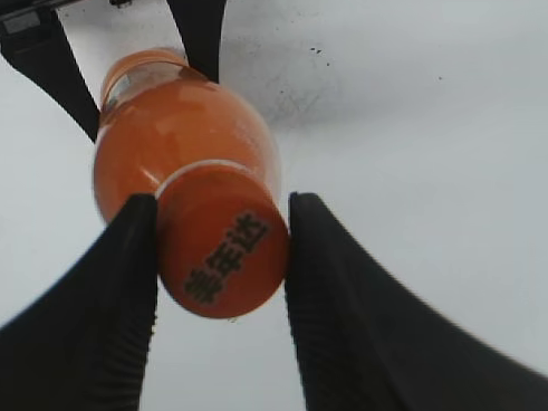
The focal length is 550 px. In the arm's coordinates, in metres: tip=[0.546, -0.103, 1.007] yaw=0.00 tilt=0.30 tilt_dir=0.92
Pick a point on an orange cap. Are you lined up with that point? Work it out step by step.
Orange cap: pixel (222, 252)
Going straight down, the gripper lands at: (225, 241)
Error right in the image ~ -0.003 m
Error up in the image ~ 0.003 m
Image right, in the arm's axes = (cos(yaw), sin(yaw)) = (cos(0.00), sin(0.00)) = (1.000, 0.000)
Image up, in the arm's axes = (-sin(yaw), cos(yaw)) = (0.000, 1.000)
Move = error right * image right + error up * image up = -0.003 * (1.000, 0.000) + 0.003 * (0.000, 1.000) = (-0.003, 0.003) m
Target = tip + move = (0.546, -0.103) + (-0.003, 0.003) = (0.543, -0.100) m
Distance to move = sqrt((-0.003)**2 + 0.003**2) = 0.004 m
Lined up (within 0.02 m)? 0.004 < 0.02, so yes
